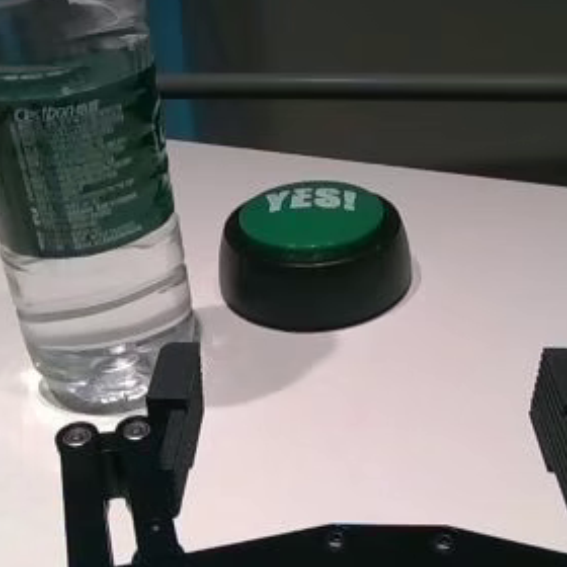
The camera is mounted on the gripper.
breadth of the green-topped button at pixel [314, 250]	8.1 cm
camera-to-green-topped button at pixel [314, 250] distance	32.7 cm
